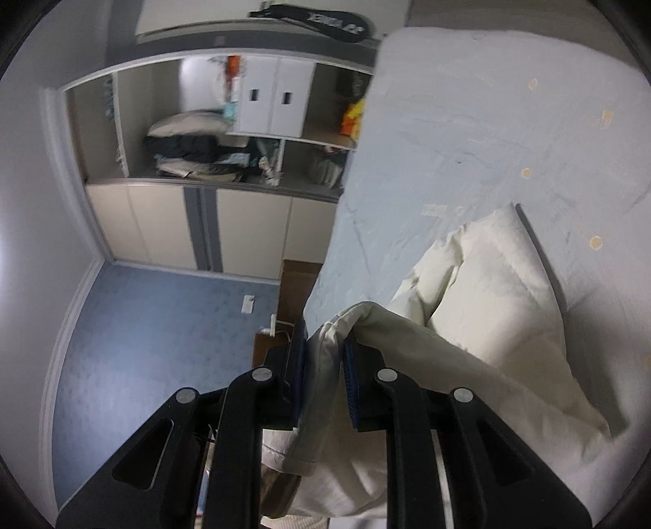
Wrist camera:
* **point <274, 294> distance to camera:** 83 in
* **deeper object, point <398, 144> vs point <174, 285>:** point <174, 285>
* **point <487, 114> depth (from camera):** 9 in
* **point <455, 163> depth from viewpoint:** 12 in
* **lens-to-point <313, 126> distance:** 58 in
* **depth to point <462, 146>:** 11 in
